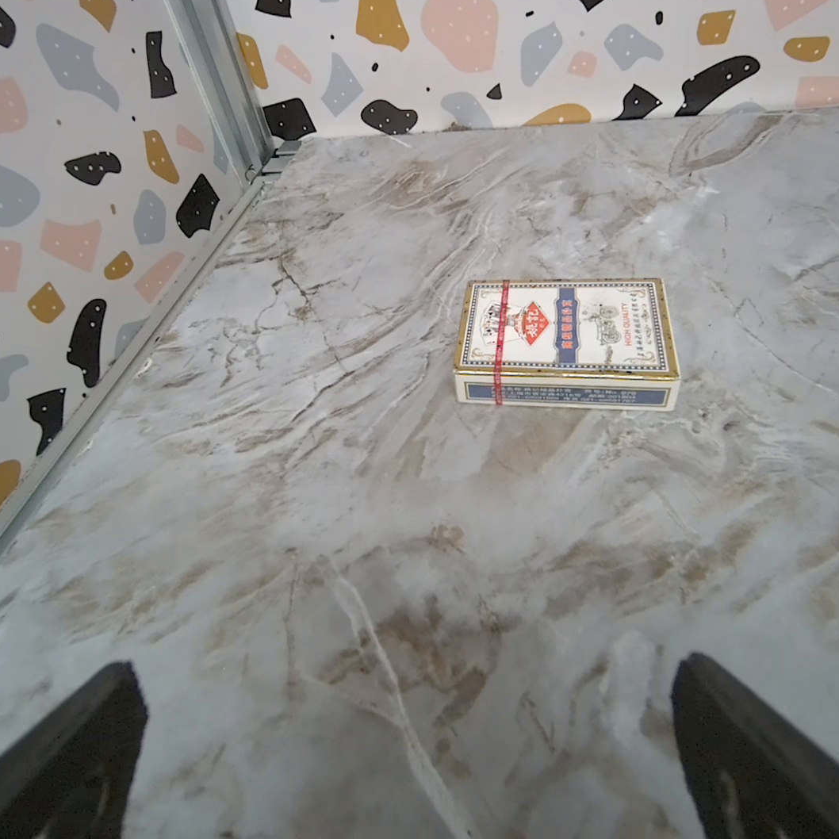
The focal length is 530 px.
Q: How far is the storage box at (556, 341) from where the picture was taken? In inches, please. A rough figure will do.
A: The storage box at (556, 341) sits about 9 in away.
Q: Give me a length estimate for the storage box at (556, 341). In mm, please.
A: Roughly 85 mm at its longest.
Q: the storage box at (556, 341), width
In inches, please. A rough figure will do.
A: About 2 in across.
